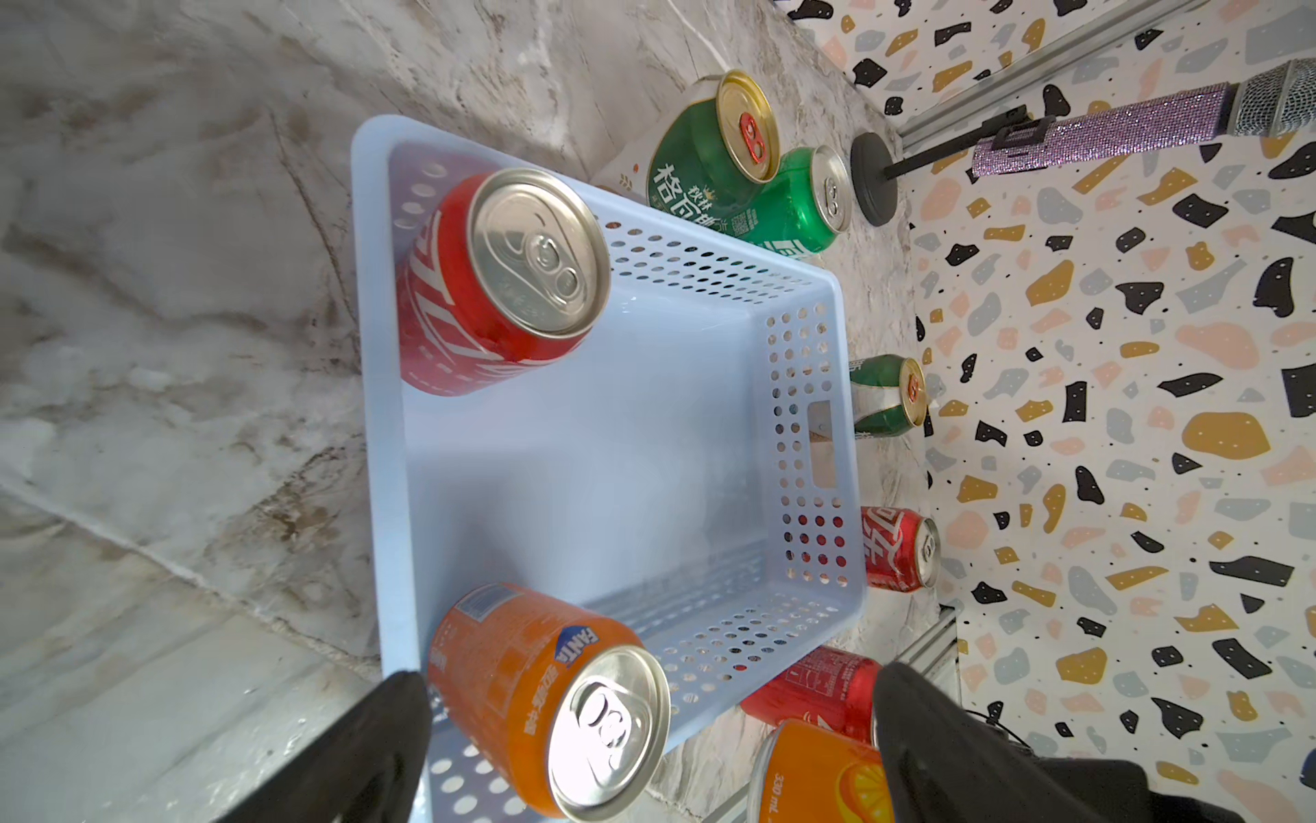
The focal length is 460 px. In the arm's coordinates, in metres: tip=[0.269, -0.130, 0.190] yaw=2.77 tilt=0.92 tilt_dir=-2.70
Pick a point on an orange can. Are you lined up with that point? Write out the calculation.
Orange can: pixel (550, 684)
Spot straight below the gripper: (408, 581)
Offset right in the picture ≈ 0.019 m
Offset up in the picture ≈ -0.022 m
Picture right, in the arm's axes = (cos(yaw), sin(yaw)) = (cos(2.77), sin(2.77)) = (-0.932, 0.363)
Picture up, in the arm's axes = (-sin(yaw), cos(yaw)) = (-0.363, -0.932)
Move = offset right · picture right + offset up · picture up = 0.019 · (-0.932, 0.363) + (-0.022) · (-0.363, -0.932) = (-0.010, 0.027) m
Target = tip + move = (0.269, -0.130) + (-0.010, 0.027) = (0.259, -0.103) m
Length of the move = √((-0.010)² + 0.027²) = 0.029 m
Lined up (within 0.02 m)? 0.029 ≥ 0.02, so no
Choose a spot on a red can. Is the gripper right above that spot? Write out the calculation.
Red can: pixel (902, 538)
Spot straight below the gripper: (408, 581)
Offset right in the picture ≈ 0.336 m
Offset up in the picture ≈ 0.006 m
Picture right, in the arm's axes = (cos(yaw), sin(yaw)) = (cos(2.77), sin(2.77)) = (-0.932, 0.363)
Picture up, in the arm's axes = (-sin(yaw), cos(yaw)) = (-0.363, -0.932)
Move = offset right · picture right + offset up · picture up = 0.336 · (-0.932, 0.363) + 0.006 · (-0.363, -0.932) = (-0.315, 0.116) m
Target = tip + move = (0.269, -0.130) + (-0.315, 0.116) = (-0.046, -0.014) m
Length of the move = √((-0.315)² + 0.116²) = 0.336 m
Lined up (within 0.02 m)? 0.336 ≥ 0.02, so no
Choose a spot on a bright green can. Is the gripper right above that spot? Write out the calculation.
Bright green can: pixel (792, 221)
Spot straight below the gripper: (408, 581)
Offset right in the picture ≈ 0.190 m
Offset up in the picture ≈ 0.205 m
Picture right, in the arm's axes = (cos(yaw), sin(yaw)) = (cos(2.77), sin(2.77)) = (-0.932, 0.363)
Picture up, in the arm's axes = (-sin(yaw), cos(yaw)) = (-0.363, -0.932)
Move = offset right · picture right + offset up · picture up = 0.190 · (-0.932, 0.363) + 0.205 · (-0.363, -0.932) = (-0.251, -0.122) m
Target = tip + move = (0.269, -0.130) + (-0.251, -0.122) = (0.018, -0.252) m
Length of the move = √((-0.251)² + (-0.122)²) = 0.279 m
Lined up (within 0.02 m)? 0.279 ≥ 0.02, so no
